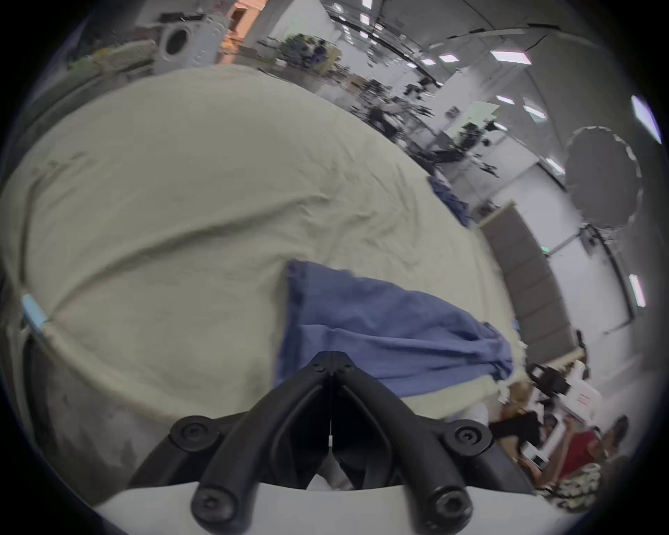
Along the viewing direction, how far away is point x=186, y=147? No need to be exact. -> Around 18 cm
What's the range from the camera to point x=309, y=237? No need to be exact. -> Around 22 cm
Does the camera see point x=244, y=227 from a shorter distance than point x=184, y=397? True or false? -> False
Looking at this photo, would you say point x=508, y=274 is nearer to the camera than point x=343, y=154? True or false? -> False
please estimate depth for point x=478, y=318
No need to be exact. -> Around 43 cm
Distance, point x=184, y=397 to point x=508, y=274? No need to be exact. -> Around 150 cm
